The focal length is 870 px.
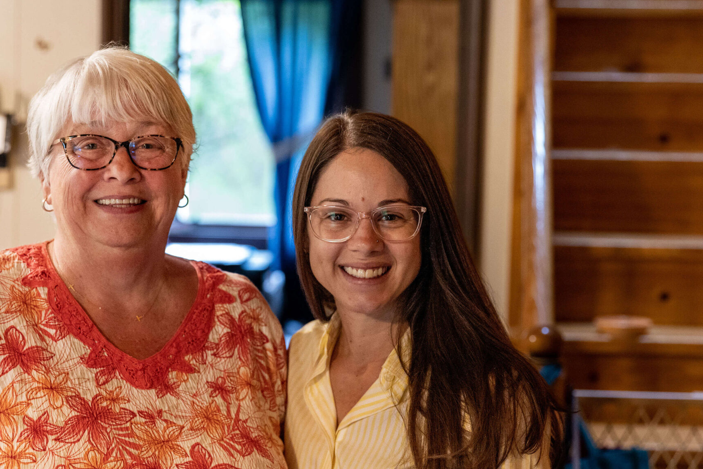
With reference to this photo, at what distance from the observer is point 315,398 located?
1365 millimetres

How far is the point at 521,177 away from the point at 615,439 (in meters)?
0.95

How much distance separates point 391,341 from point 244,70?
6.83 meters

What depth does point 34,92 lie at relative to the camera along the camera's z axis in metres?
2.86

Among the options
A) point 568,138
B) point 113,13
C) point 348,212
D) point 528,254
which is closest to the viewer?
point 348,212

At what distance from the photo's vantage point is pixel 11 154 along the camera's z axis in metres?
2.83

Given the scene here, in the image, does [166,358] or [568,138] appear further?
[568,138]

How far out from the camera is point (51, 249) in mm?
1372

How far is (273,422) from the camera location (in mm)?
1386

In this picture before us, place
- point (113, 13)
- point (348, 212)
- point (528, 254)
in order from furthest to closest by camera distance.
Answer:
1. point (113, 13)
2. point (528, 254)
3. point (348, 212)

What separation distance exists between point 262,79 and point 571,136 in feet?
15.3

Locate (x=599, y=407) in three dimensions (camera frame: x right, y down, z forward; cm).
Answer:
(76, 53, 269)

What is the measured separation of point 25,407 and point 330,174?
55 centimetres

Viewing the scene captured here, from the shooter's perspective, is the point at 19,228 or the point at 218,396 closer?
the point at 218,396

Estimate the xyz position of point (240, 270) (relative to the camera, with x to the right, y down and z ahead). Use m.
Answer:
(-0.77, 0.25, 6.04)

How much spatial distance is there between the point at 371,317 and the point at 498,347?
0.21m

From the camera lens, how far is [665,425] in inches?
99.8

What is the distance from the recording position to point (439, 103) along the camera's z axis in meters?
3.14

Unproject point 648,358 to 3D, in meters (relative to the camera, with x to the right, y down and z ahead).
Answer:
(0.90, 0.38, 2.68)

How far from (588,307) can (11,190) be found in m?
1.95

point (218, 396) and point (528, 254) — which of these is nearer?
point (218, 396)

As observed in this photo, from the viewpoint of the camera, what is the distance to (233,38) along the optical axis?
783 cm

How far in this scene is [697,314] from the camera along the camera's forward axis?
9.72 ft
